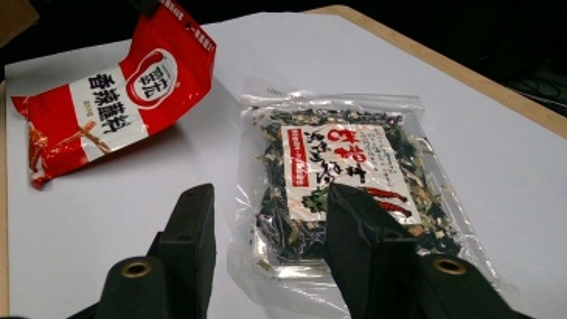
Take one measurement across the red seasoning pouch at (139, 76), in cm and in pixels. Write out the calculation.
Actual span ≈ 19.9 cm
Edges: (30, 155), (203, 31)
Apparent span = √((203 - 30)² + (155 - 31)²) = 213 px
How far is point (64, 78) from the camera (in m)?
0.428
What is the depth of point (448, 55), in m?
1.430
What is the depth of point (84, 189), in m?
0.299
